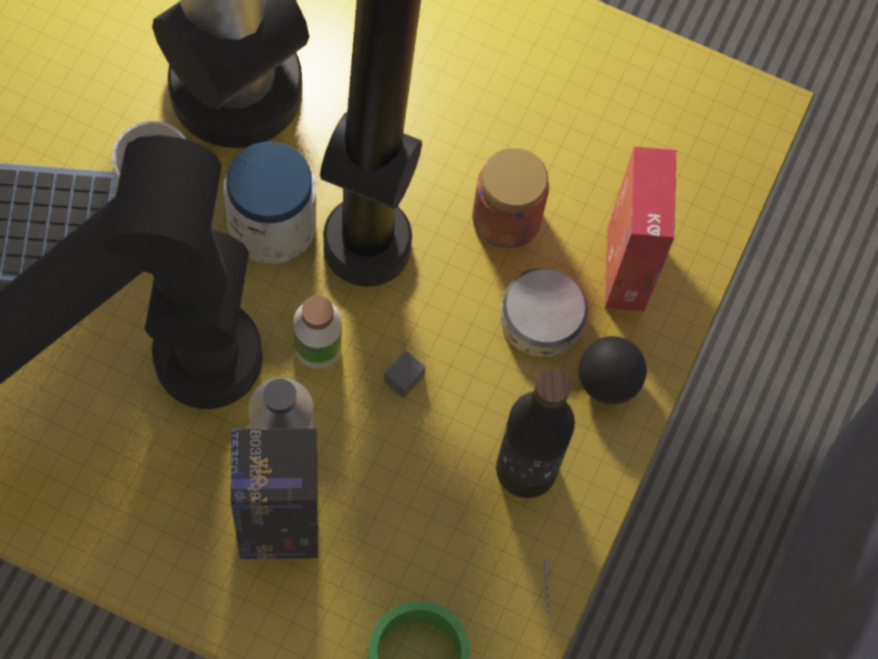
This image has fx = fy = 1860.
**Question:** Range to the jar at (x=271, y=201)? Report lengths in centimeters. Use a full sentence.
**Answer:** The distance from the camera to the jar at (x=271, y=201) is 177 centimetres.

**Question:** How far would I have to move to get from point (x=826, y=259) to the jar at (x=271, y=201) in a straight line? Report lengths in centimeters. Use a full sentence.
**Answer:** Point (x=826, y=259) and the jar at (x=271, y=201) are 135 centimetres apart.

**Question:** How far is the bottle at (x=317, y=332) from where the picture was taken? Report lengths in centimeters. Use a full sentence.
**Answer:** From the lens, the bottle at (x=317, y=332) is about 175 centimetres away.

